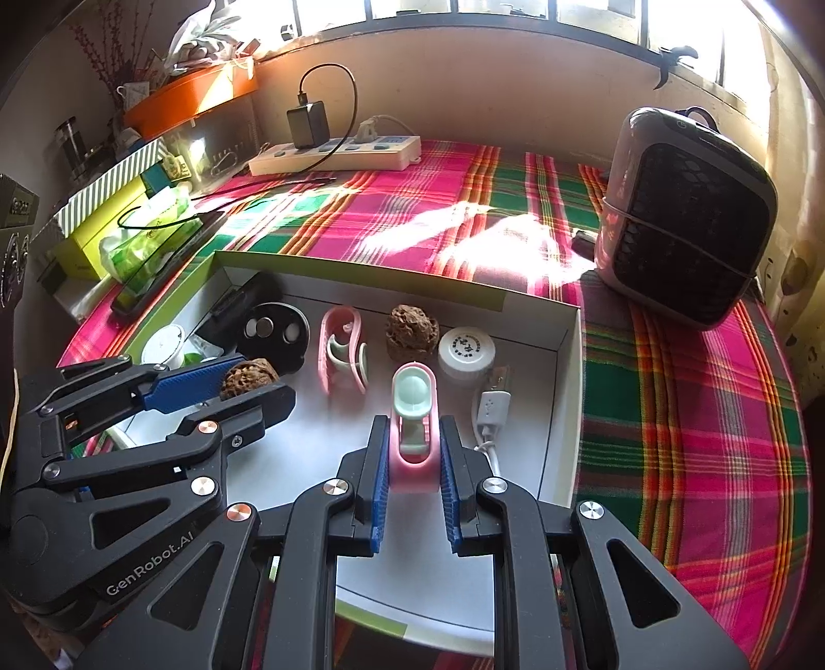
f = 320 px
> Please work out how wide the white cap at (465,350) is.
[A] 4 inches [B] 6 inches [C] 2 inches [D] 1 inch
[D]
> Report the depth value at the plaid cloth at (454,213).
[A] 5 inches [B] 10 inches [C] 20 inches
[B]
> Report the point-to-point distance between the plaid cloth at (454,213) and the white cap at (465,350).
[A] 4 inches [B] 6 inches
[B]
